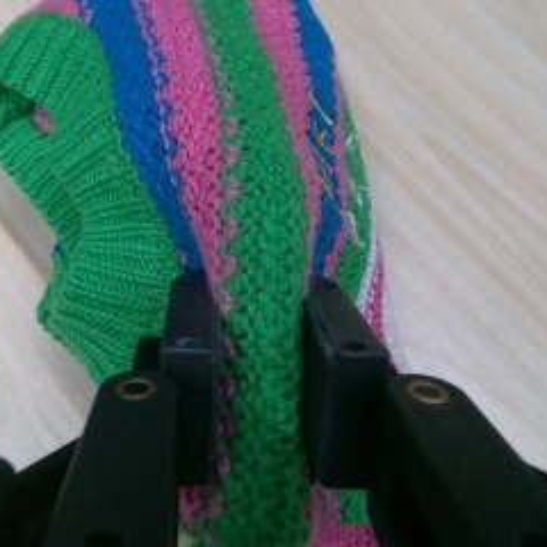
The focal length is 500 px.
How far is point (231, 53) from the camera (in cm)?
11.1
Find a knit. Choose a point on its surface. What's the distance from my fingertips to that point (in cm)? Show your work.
Where the fingertips would meet: pixel (241, 302), depth ≈ 11.2 cm
Knit: pixel (158, 108), depth ≈ 9.9 cm
Forward = object depth − fingertip depth = 9.9 − 11.2 = -1.3 cm
Right of the fingertips ≈ -1.8 cm
Down from the fingertips ≈ -4.0 cm
Total distance = √(forward² + right² + down²) = √((-1.3)² + (-1.8)² + (-4.0)²) = 4.6 cm
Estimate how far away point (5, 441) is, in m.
0.147
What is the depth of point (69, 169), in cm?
11.1
